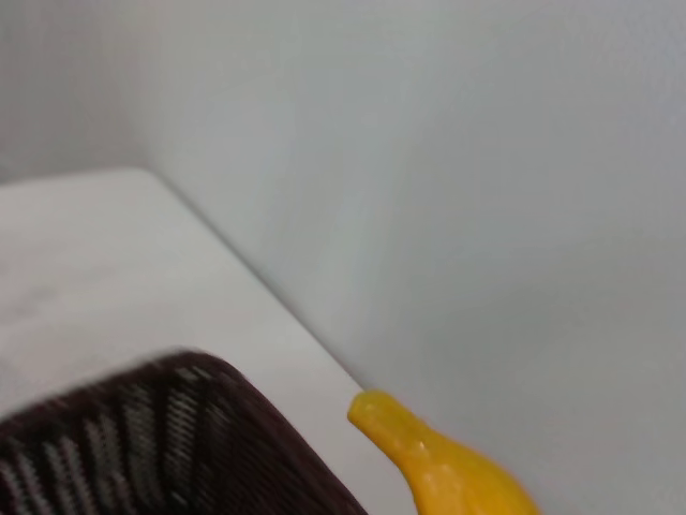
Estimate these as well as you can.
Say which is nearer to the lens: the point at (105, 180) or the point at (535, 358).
The point at (535, 358).
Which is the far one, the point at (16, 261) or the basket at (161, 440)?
The point at (16, 261).
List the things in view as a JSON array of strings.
["dark brown basket", "yellow curved object", "white surface", "grey wall"]
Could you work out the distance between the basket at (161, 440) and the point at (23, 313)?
Approx. 0.216 meters.
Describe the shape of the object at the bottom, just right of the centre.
Curved, narrowing to a blunt tip
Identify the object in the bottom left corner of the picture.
It is a dark brown basket with openings in its sides.
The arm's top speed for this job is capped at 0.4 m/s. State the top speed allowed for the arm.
0.4 m/s
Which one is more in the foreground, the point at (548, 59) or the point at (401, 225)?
The point at (548, 59).
